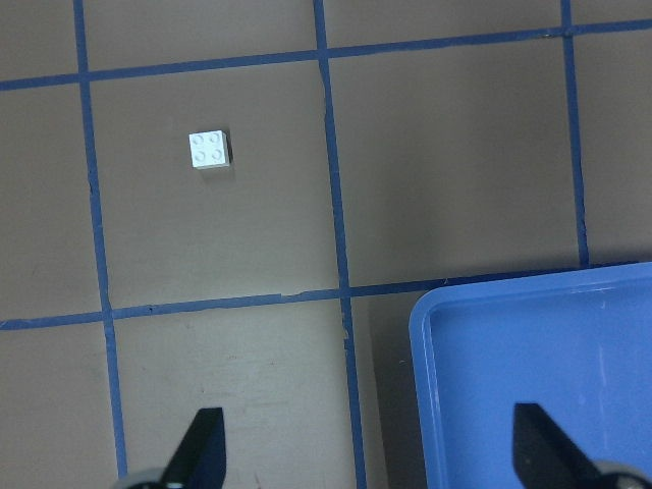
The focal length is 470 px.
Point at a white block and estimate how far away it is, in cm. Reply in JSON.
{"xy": [209, 147], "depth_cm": 45.3}
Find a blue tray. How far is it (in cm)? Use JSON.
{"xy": [560, 341], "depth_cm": 47.1}
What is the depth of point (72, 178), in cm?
47.3
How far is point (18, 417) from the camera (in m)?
0.477
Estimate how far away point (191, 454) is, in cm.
11.7
